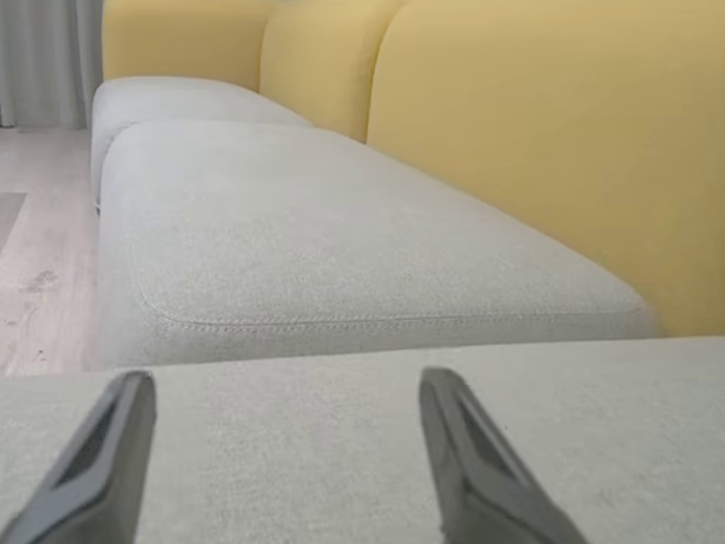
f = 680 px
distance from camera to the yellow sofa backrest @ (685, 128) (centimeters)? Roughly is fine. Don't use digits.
seventy-seven centimetres
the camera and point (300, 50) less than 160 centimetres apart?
nope
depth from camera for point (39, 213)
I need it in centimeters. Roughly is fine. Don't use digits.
one hundred ninety-one centimetres
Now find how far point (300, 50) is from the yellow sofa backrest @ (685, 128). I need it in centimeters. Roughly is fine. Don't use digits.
one hundred fifty-seven centimetres
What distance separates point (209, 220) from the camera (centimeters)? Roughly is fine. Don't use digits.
seventy-four centimetres
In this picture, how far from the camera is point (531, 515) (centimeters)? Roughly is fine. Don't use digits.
eight centimetres
